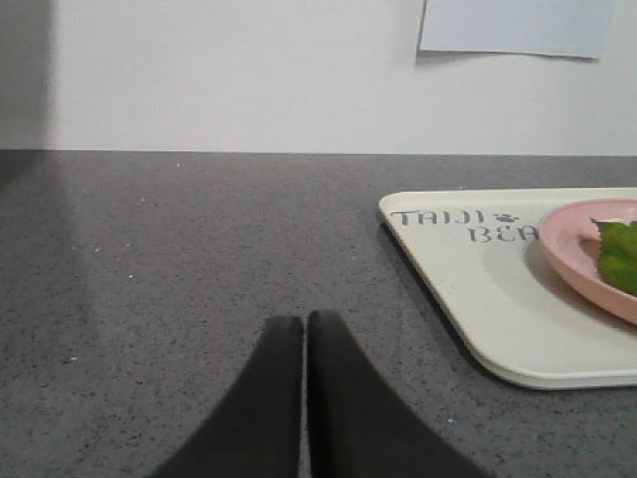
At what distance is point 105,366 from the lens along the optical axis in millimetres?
319

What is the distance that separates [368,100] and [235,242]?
306 mm

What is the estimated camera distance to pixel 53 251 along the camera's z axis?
1.437 ft

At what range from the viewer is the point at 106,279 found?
40.4cm

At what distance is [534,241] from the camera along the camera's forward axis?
1.613 feet

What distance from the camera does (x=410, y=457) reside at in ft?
0.241

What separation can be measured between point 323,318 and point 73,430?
202 millimetres

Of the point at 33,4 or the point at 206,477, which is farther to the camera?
the point at 33,4

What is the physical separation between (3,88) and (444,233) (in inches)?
19.45

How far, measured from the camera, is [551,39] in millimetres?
684

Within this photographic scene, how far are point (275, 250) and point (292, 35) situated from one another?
0.306 meters

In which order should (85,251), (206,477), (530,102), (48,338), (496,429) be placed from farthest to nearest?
(530,102) > (85,251) > (48,338) > (496,429) > (206,477)

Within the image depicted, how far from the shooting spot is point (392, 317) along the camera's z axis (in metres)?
0.381

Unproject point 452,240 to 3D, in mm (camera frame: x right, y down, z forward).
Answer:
(104, 1, 490)

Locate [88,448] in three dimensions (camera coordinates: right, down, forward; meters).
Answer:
(-0.096, 0.087, 0.266)

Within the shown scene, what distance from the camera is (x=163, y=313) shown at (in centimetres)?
36.9

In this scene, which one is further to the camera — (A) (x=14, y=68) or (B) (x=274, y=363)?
(A) (x=14, y=68)

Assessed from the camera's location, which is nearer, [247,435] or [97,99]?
[247,435]

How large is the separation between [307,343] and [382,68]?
0.622 meters

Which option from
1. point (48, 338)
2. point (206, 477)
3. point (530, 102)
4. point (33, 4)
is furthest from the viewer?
point (530, 102)

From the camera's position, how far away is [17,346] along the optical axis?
1.083 ft

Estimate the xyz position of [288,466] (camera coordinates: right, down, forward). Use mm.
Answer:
(-3, 25, 72)

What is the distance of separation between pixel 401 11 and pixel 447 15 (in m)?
0.048
